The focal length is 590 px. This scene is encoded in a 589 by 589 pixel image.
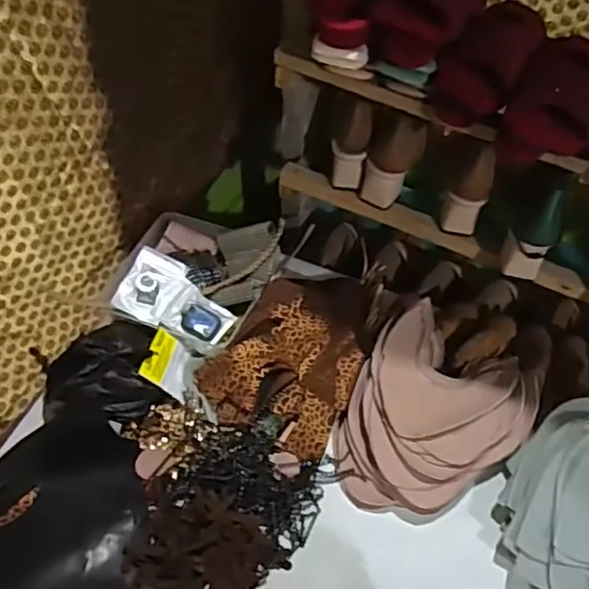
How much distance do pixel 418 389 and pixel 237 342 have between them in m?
0.235

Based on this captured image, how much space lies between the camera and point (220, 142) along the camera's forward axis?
1.095 m

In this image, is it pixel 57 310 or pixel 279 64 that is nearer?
pixel 279 64

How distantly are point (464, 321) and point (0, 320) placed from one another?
2.055 ft

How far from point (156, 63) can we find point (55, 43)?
19.2 cm

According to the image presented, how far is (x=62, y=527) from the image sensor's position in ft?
2.212

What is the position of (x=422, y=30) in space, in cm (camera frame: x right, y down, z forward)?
(13.0, -26.7, 60.2)

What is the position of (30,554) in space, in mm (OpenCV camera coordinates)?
(-288, 284, 650)

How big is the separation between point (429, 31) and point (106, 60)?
0.409 metres

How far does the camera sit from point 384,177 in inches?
31.88

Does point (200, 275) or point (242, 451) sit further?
point (200, 275)

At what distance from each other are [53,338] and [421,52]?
2.122ft

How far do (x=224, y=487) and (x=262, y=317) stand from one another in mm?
220

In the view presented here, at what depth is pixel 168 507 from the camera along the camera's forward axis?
69.7 cm

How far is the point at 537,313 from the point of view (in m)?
1.041

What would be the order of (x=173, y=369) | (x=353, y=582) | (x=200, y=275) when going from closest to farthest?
(x=353, y=582), (x=173, y=369), (x=200, y=275)

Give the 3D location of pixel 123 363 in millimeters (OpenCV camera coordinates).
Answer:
(-213, 86, 739)

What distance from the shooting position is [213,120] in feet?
3.386

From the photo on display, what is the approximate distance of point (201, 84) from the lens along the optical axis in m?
0.961

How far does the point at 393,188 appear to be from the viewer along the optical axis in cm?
82.3

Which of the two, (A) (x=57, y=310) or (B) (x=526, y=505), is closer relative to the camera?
(B) (x=526, y=505)

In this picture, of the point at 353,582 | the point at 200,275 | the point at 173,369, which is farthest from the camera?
the point at 200,275

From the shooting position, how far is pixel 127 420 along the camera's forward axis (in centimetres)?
73.0
